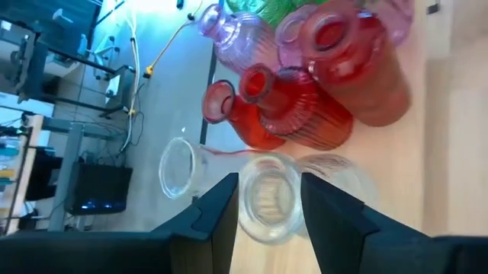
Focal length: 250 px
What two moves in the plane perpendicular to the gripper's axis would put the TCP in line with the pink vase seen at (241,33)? Left by 15 mm, up by 70 mm.
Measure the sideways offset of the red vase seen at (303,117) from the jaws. Right by 33 mm.
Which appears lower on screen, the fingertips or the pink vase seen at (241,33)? The fingertips.
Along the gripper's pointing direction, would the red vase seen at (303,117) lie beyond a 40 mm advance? Yep.
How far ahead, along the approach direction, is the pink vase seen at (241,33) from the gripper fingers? 154 mm.
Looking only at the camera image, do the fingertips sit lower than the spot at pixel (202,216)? Nope.
